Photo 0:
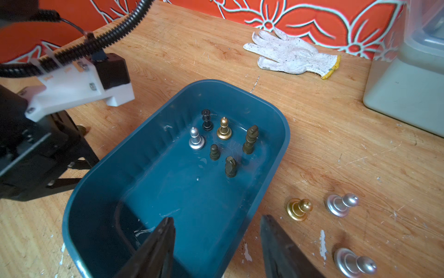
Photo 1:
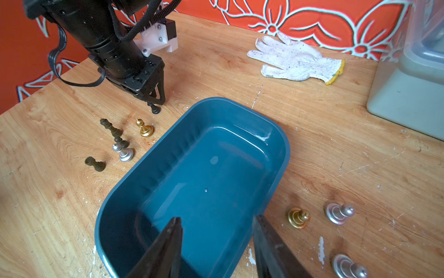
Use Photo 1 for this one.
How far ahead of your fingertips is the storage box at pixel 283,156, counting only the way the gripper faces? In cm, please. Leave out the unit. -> 11.0
